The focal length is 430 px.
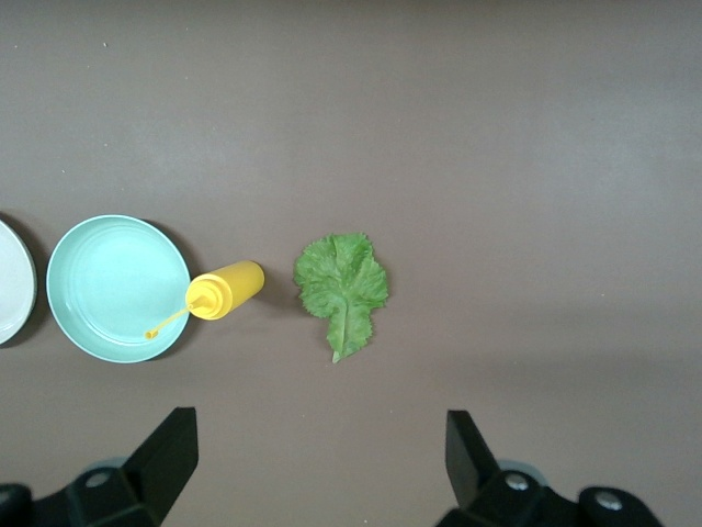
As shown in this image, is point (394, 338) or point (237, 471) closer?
point (394, 338)

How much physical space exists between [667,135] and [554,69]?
0.524 ft

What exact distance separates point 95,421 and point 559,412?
0.65 meters

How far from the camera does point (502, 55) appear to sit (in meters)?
0.51

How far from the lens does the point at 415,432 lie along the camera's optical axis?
1.904 feet

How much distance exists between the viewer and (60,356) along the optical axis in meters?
0.60

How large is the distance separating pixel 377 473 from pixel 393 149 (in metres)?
0.44

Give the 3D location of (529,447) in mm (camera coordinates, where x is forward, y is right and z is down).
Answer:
(573, 239, 247)

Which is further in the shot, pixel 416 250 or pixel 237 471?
pixel 237 471

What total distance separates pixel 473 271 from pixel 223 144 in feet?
1.19

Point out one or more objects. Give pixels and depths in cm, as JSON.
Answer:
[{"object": "yellow bottle", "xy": [225, 290], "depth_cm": 42.8}]

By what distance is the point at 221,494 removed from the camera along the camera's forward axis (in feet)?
2.01

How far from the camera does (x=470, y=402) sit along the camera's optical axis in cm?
57.0

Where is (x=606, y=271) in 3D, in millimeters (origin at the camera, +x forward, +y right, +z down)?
(537, 322, 8)

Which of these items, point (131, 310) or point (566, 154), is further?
point (131, 310)

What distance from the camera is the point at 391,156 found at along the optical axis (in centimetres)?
53.7

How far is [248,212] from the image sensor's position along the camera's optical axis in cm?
55.9

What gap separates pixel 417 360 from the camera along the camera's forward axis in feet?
1.86
